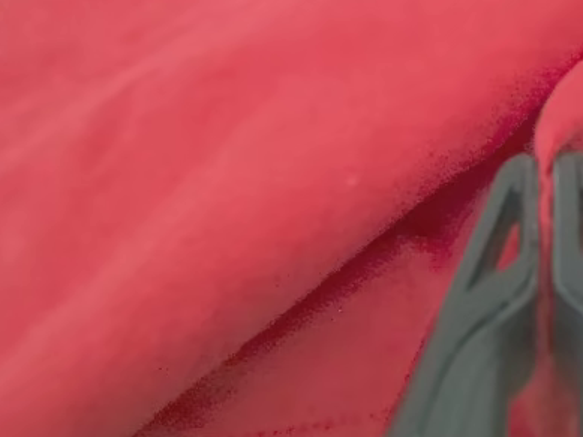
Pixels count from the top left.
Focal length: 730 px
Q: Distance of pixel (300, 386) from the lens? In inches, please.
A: around 5in
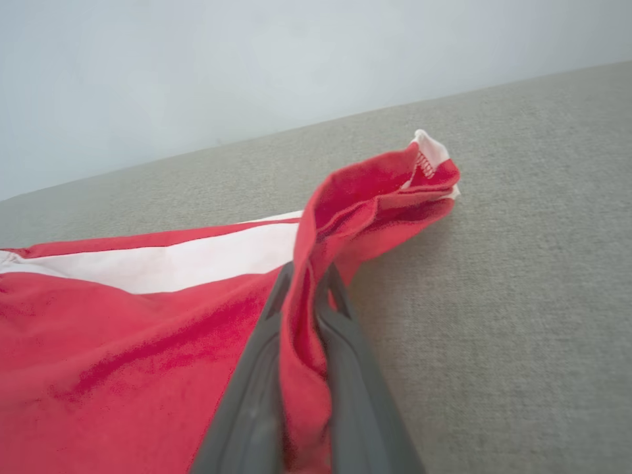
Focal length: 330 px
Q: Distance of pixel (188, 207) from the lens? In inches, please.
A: around 12in
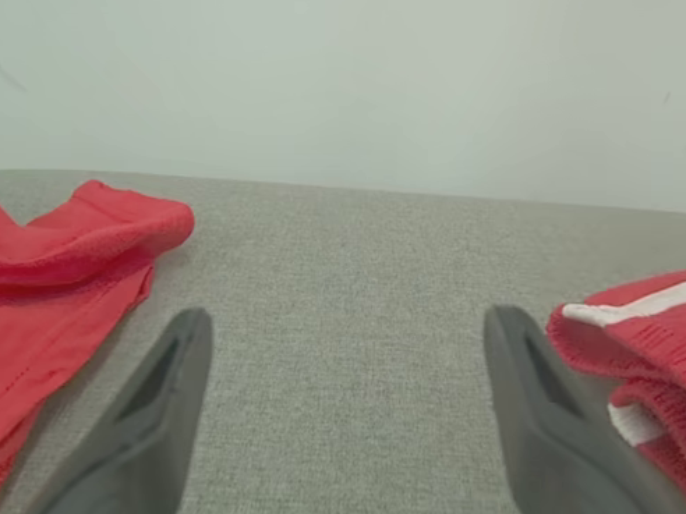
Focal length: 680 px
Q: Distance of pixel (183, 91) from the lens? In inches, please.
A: around 23in
